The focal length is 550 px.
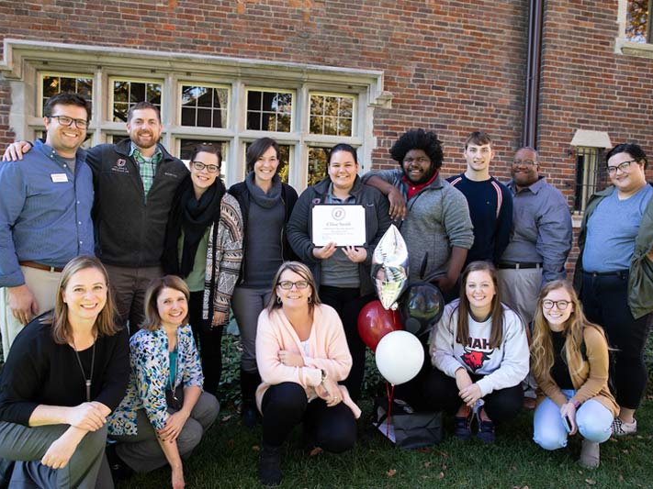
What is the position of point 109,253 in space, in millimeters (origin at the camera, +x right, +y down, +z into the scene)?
(-1349, 57, 3482)

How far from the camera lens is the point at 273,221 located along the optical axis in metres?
3.69

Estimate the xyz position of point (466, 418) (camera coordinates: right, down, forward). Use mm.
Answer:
(942, 1176, 3723)

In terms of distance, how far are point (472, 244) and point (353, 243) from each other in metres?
0.86

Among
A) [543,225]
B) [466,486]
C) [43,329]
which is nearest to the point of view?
[43,329]

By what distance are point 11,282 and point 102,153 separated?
0.97 metres

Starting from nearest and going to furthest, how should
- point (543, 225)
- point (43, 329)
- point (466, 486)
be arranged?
point (43, 329)
point (466, 486)
point (543, 225)

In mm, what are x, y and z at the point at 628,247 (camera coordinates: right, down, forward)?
(2028, 18, 3684)

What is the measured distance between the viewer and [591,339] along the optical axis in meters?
3.35

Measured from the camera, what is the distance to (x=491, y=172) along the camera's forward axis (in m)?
7.64

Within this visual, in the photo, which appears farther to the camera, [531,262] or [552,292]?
[531,262]

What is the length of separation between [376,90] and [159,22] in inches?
108

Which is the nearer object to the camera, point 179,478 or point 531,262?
point 179,478

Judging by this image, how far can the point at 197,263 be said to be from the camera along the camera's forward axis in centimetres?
365

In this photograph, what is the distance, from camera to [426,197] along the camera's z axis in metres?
3.67

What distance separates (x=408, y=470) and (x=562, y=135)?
5954 mm

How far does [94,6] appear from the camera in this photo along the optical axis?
255 inches

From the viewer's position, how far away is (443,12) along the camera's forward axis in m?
7.33

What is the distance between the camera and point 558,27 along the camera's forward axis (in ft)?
24.7

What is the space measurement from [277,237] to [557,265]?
2.08 meters

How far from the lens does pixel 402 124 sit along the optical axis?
24.0ft

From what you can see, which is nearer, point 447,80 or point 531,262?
point 531,262

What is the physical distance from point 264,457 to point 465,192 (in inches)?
88.9
